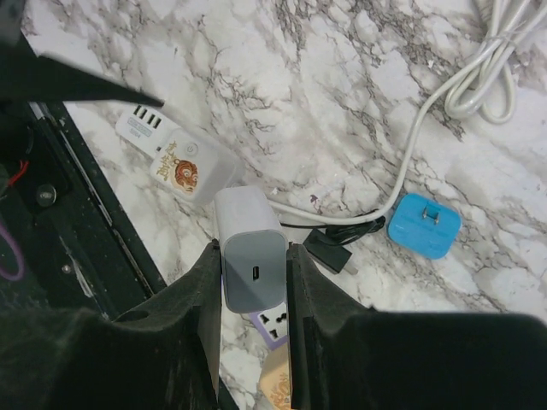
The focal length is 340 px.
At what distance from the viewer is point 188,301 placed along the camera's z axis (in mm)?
85

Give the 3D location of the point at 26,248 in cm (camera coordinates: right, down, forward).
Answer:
(-33.6, 5.6, 44.7)

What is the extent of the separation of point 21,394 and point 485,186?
0.41 meters

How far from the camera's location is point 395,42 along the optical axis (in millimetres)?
374

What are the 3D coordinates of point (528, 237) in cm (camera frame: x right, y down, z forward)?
(26.4, 3.1, 34.5)

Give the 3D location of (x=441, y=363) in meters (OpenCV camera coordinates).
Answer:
(0.018, 0.017, 0.036)

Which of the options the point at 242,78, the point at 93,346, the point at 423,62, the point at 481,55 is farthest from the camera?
the point at 242,78

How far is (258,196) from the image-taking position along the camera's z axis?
0.16 metres

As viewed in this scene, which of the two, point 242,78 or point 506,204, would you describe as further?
point 242,78

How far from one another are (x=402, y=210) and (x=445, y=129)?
0.10m

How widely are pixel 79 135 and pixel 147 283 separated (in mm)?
218

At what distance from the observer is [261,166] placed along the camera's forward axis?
39.7 centimetres

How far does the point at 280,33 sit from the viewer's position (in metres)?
0.40

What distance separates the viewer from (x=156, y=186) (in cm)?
41.9

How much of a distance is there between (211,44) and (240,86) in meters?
0.07

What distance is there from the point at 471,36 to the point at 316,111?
0.18 meters

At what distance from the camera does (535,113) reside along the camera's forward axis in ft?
1.14

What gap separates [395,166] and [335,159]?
0.07 m

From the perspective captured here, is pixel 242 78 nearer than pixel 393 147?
No

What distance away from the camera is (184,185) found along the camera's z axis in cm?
31.6

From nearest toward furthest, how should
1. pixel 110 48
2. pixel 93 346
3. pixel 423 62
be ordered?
pixel 93 346, pixel 423 62, pixel 110 48

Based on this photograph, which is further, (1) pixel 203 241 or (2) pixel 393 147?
(1) pixel 203 241

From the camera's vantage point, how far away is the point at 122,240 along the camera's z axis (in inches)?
16.86
